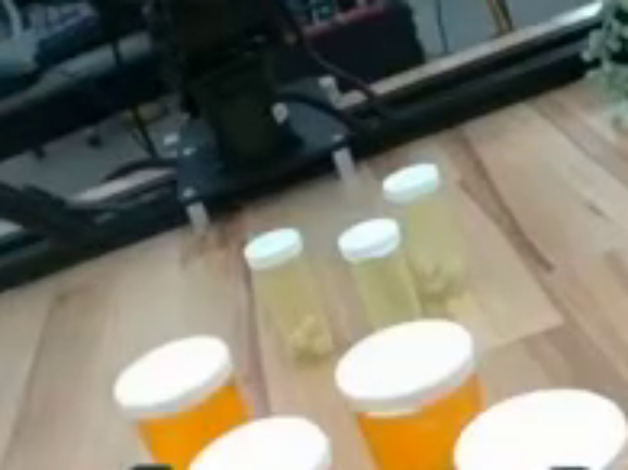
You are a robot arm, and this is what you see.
**Question:** Quick one: depth of point x=349, y=449?
Options: 16.3 inches | 47.1 inches | 27.7 inches | 9.6 inches
**Answer:** 16.3 inches

**Question:** Identify whichever of point x=304, y=307 and point x=127, y=226 lies farther from the camera.
Options: point x=127, y=226 | point x=304, y=307
**Answer:** point x=127, y=226

**Question:** Does the gap between the lens and point x=600, y=69 exceed 16 inches?
Options: Yes | No
**Answer:** Yes

**Question:** What's the camera depth reading for point x=120, y=82?
Options: 11.6 inches | 43.0 inches | 22.3 inches | 6.0 inches
**Answer:** 43.0 inches

**Question:** depth of point x=497, y=46
Options: 31.4 inches | 55.7 inches
**Answer:** 31.4 inches

